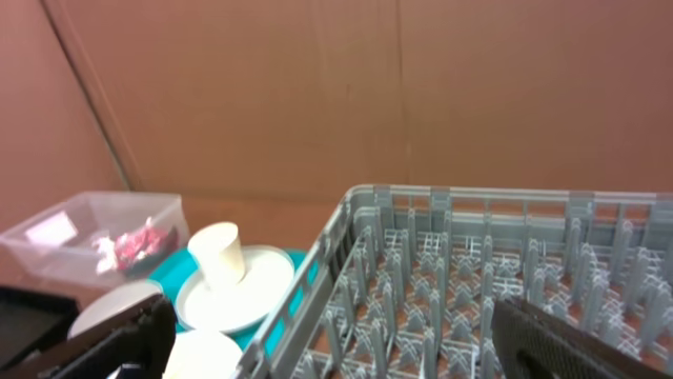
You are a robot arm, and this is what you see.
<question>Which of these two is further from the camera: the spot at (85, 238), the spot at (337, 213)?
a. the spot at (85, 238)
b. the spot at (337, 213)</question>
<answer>a</answer>
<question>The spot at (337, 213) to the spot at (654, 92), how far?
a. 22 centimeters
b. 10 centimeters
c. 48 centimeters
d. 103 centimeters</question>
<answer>c</answer>
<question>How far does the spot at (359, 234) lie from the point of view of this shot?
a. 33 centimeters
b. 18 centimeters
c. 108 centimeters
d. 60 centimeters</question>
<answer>d</answer>
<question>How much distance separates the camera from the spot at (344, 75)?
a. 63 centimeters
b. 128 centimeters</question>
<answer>a</answer>
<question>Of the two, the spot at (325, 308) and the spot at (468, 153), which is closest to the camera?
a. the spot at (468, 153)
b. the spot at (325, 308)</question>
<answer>b</answer>
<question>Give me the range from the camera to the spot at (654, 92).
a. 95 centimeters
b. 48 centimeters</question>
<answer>b</answer>
